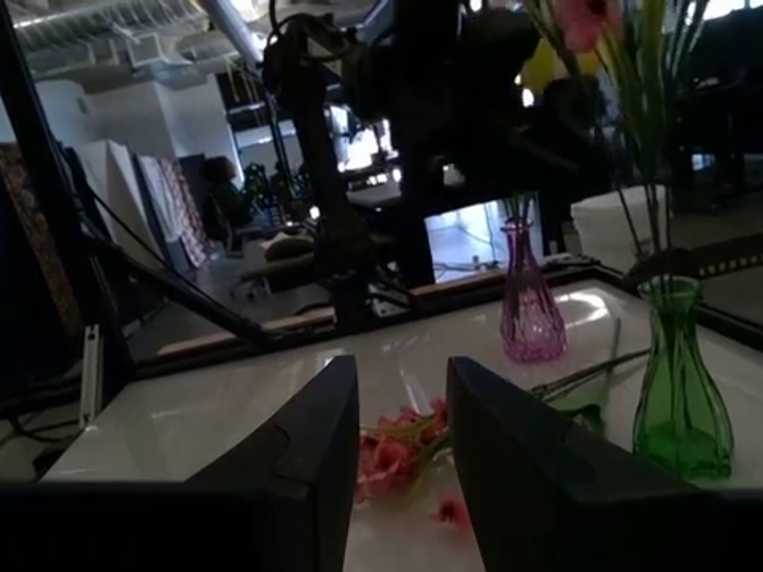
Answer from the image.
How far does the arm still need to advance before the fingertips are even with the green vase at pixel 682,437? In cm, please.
Close to 18.7 cm.
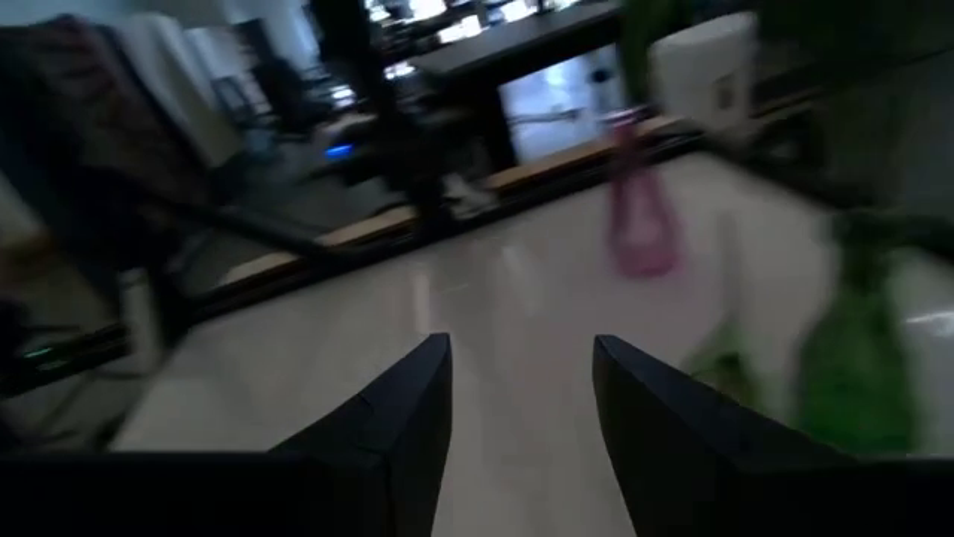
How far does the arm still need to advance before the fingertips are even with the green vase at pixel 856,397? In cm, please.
Close to 11.5 cm.
